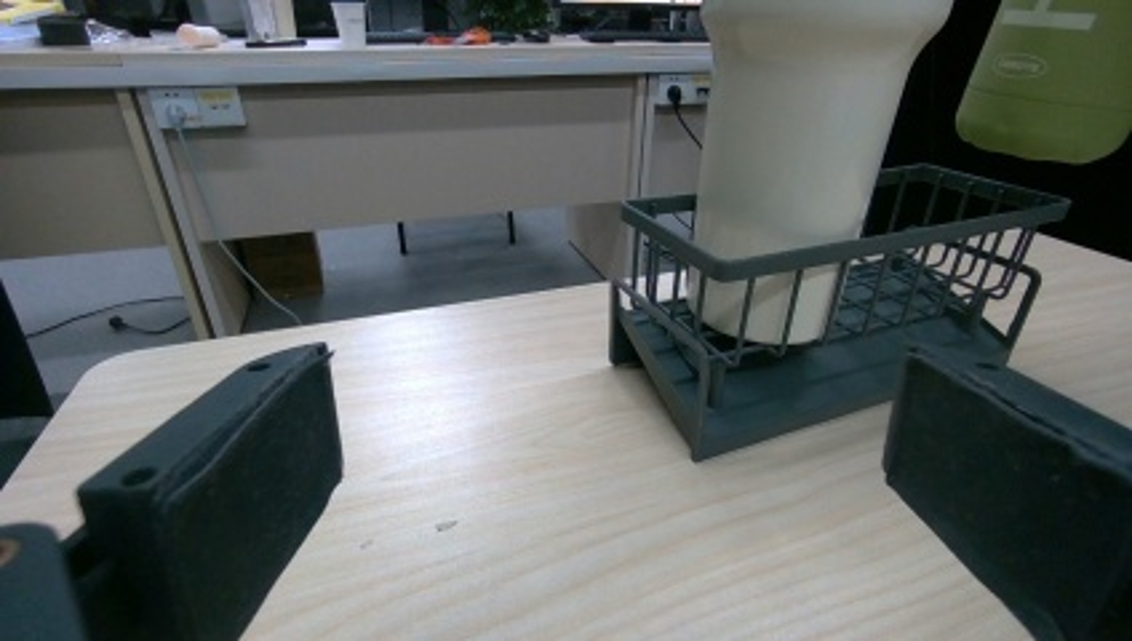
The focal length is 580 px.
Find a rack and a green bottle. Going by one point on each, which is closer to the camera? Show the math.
Rack: at (946, 295), depth ≈ 34.7 cm
Green bottle: at (1047, 100), depth ≈ 26.6 cm
Compare the depths: 26.6 < 34.7
Closer to the camera: green bottle
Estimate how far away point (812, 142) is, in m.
0.239
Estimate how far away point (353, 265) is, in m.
2.055
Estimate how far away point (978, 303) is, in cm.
34.4
